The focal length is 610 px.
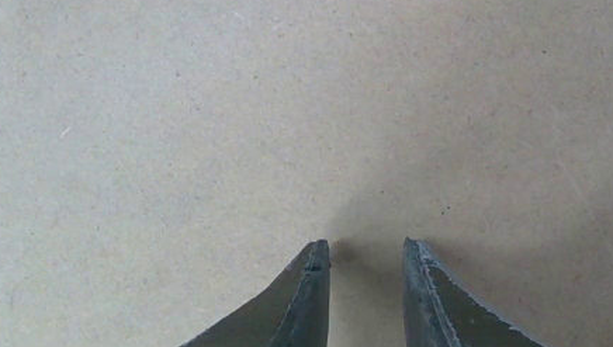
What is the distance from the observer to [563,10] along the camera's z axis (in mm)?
136

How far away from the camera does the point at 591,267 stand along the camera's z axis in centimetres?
13.9

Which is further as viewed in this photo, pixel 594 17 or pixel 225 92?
pixel 225 92

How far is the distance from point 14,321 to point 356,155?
0.109 meters

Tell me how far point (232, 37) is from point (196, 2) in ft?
0.043

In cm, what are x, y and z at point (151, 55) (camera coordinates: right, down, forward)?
(-3.9, -3.0, 16.2)

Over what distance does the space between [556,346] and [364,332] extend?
48 mm

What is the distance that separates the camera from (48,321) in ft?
0.582

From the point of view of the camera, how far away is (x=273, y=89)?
0.155 m

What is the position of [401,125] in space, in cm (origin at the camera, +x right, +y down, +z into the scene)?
(2.4, -1.2, 14.8)

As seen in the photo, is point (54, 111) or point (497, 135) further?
point (54, 111)

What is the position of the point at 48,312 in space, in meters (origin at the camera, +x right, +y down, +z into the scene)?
(-0.072, 0.039, 0.177)

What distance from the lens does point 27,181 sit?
0.574 ft

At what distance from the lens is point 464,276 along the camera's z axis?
0.147m

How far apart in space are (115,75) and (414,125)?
79 millimetres

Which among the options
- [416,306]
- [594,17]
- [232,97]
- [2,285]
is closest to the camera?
[416,306]

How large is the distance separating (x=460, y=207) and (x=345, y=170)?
0.030 m

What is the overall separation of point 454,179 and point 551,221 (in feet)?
0.083

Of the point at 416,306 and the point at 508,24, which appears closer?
the point at 416,306

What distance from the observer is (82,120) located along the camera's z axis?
169 millimetres

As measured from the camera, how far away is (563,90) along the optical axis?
0.137 m

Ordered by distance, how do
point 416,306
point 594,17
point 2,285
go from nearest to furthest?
1. point 416,306
2. point 594,17
3. point 2,285

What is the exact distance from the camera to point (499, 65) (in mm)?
140
